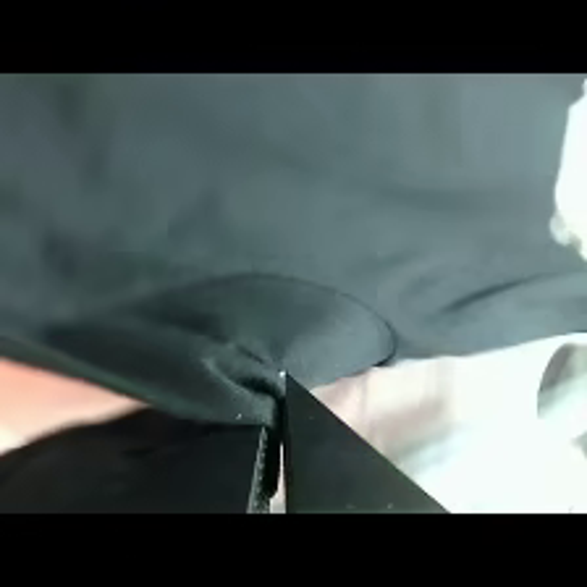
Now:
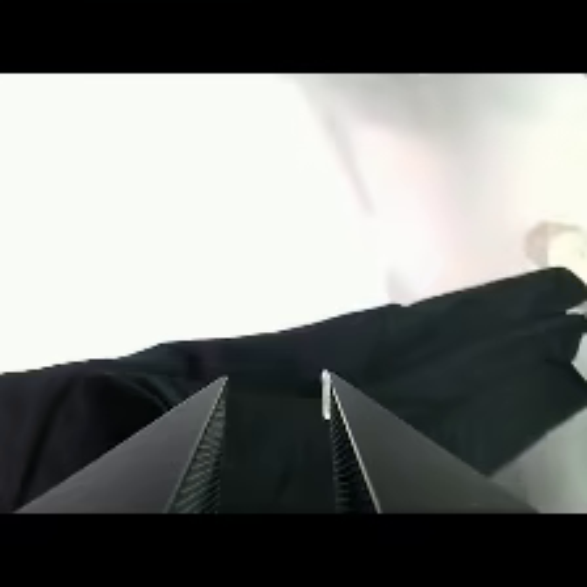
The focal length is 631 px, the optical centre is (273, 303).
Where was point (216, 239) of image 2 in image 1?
out of view
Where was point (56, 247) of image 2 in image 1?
out of view
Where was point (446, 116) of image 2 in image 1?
out of view
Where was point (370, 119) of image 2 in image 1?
out of view
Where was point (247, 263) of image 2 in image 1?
out of view
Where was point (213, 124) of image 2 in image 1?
out of view
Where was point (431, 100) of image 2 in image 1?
out of view
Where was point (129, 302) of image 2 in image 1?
out of view
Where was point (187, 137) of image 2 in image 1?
out of view
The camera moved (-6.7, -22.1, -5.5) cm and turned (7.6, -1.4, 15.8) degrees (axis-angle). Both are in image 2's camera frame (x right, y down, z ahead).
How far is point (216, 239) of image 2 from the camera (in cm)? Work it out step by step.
Match in image 1: out of view, so can't triangulate
Depth by eye ≈ 43.7 cm
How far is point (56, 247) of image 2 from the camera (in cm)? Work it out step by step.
Match in image 1: out of view, so can't triangulate
Depth by eye ≈ 35.4 cm
